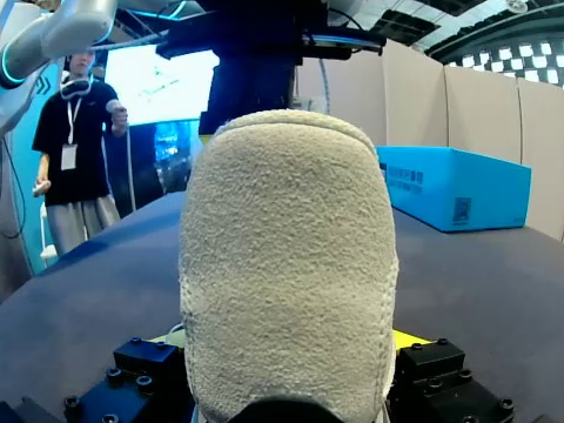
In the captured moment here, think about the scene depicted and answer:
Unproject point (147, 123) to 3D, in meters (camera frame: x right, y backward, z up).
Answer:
(-0.966, -1.522, 0.653)

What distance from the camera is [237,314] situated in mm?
58

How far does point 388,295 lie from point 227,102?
11.1 cm

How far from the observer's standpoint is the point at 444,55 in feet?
10.517

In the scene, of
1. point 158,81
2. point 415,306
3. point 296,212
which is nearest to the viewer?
point 296,212

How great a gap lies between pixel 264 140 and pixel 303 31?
8.6 cm

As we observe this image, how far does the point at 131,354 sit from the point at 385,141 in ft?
6.269

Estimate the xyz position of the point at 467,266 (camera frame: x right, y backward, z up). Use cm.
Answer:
(22.2, -23.1, -6.0)

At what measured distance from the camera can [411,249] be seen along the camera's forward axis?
29.0cm

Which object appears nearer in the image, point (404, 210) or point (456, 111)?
point (404, 210)

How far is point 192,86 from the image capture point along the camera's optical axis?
1.586m

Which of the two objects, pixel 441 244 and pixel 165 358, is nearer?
pixel 165 358

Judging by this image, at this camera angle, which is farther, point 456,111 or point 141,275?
point 456,111

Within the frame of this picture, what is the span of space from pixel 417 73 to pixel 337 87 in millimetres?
746

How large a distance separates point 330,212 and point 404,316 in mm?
152

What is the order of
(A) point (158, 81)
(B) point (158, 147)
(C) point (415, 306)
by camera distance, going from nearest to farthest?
1. (C) point (415, 306)
2. (A) point (158, 81)
3. (B) point (158, 147)

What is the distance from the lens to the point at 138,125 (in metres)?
1.493

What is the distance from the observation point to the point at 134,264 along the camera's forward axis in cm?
26.6

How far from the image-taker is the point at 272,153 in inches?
2.58

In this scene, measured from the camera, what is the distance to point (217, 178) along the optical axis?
0.221 ft

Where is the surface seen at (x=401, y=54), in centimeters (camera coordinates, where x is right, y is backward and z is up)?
(93.8, -154.6, 130.8)

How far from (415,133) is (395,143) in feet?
0.832

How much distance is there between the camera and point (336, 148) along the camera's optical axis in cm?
6.7
